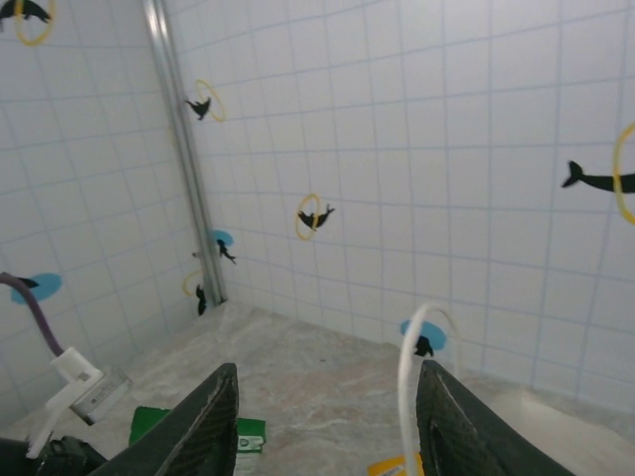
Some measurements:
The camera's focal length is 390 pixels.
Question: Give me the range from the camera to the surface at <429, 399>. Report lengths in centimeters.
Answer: approximately 8.2 cm

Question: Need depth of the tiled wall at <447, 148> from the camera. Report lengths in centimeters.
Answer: approximately 59.1 cm

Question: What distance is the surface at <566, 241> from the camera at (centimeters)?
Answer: approximately 53.3 cm

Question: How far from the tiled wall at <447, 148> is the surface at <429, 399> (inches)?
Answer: approximately 22.2 in

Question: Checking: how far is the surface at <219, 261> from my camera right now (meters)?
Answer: approximately 1.033 m

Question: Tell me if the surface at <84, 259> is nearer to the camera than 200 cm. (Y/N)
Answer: Y

